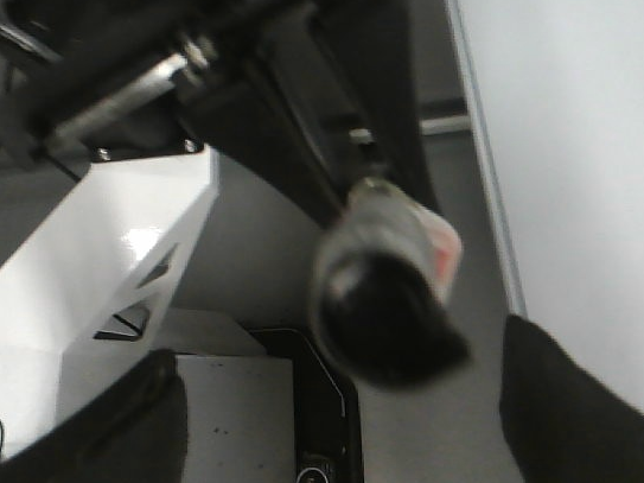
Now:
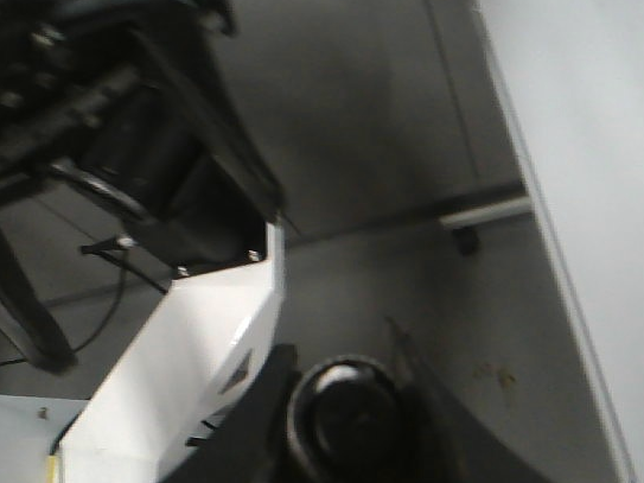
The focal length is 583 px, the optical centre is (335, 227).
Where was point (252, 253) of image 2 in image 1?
[188, 143]
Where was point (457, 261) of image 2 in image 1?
hidden
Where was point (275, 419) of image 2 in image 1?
on the gripper
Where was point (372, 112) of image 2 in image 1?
hidden
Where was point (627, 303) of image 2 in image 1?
[556, 225]
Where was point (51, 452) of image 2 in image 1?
out of view
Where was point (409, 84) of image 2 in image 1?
out of view
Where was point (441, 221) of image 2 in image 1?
[351, 134]
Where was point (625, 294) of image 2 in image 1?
[554, 217]
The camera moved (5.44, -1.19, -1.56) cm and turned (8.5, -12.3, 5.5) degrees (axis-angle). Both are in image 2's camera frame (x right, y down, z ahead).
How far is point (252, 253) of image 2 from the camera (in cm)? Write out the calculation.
In image 1: (188, 143)
Lens distortion: small
Without the rotation = (188, 143) rotated by (-8.5, 12.3, -5.5) degrees = (314, 239)
Parallax in x = 314 - 252 = 62 px
Pixels from centre = 314 - 335 = -21 px
Depth = (focal length * move right - pixels from centre * move ahead) / parallax = (583 * 5.44 - (-21) * (-1.56)) / 62 = (3171.52 - 32.76) / 62 = 3138.76 / 62 = 50.6 cm
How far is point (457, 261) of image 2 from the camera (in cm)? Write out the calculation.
In image 1: hidden, so can't triangulate
Depth ~ 127.8 cm
